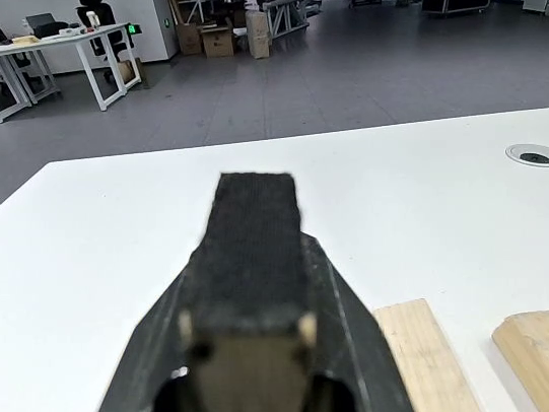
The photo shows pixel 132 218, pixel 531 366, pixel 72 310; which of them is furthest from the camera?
pixel 132 218

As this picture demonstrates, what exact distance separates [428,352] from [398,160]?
0.919 feet

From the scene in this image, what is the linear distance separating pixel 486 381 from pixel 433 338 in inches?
1.63

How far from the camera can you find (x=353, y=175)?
1.300ft

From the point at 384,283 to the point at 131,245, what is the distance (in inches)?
10.28

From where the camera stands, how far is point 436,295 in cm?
24.1

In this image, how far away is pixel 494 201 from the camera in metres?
0.327

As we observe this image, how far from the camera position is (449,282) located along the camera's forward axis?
0.820 ft

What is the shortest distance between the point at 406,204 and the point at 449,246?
6.9cm

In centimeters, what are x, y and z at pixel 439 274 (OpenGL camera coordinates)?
(13.8, -5.8, -25.7)

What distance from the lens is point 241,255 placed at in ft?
0.222

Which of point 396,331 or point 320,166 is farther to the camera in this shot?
point 320,166

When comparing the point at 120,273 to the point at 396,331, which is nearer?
the point at 396,331

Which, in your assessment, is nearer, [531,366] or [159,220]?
[531,366]

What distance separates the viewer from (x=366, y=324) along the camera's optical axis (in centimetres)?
6.8

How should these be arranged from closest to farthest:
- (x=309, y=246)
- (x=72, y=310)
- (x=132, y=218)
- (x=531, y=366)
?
(x=309, y=246), (x=531, y=366), (x=72, y=310), (x=132, y=218)

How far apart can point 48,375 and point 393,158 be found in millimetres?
425

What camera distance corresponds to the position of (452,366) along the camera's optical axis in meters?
0.176

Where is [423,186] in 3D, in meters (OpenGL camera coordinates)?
(0.173, 0.022, -0.362)

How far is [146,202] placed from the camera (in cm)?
39.5

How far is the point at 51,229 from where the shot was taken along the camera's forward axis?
1.209 ft

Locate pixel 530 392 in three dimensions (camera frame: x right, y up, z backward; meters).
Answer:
(0.149, -0.108, -0.175)

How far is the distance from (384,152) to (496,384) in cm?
30.7
